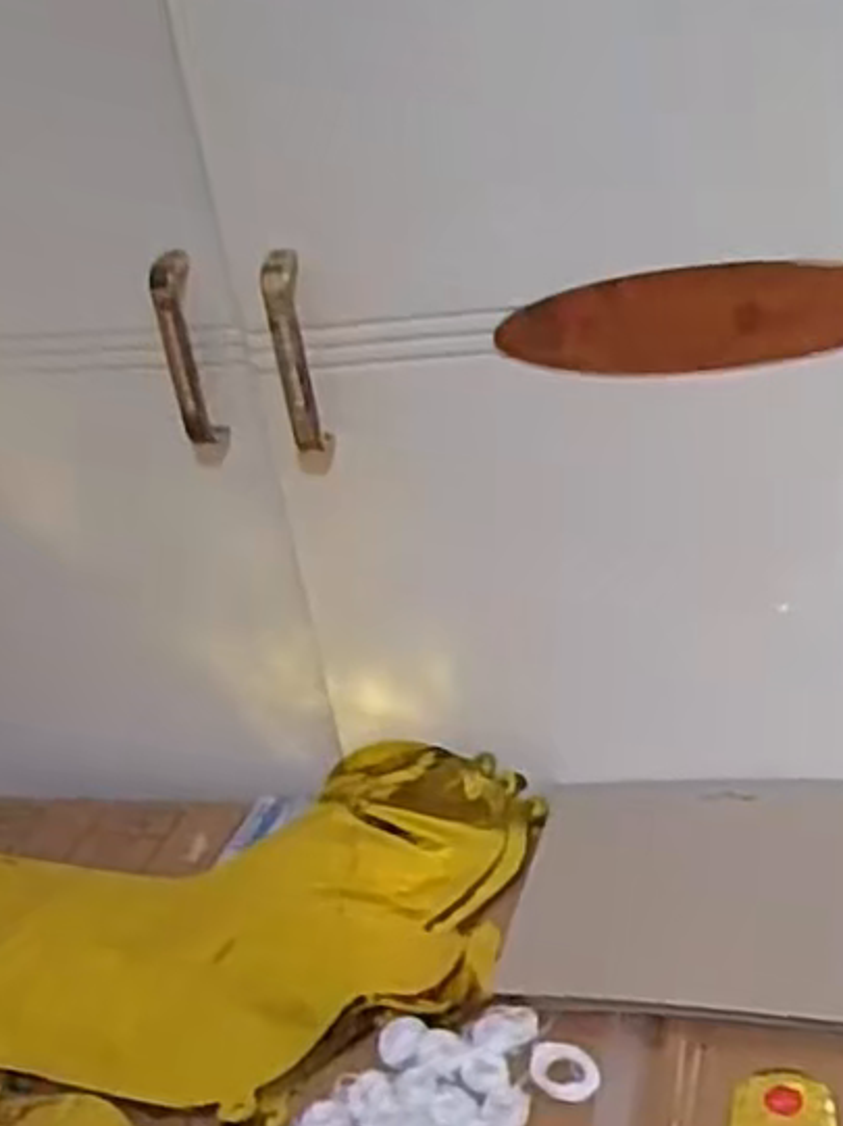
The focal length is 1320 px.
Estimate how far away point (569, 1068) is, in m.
0.55
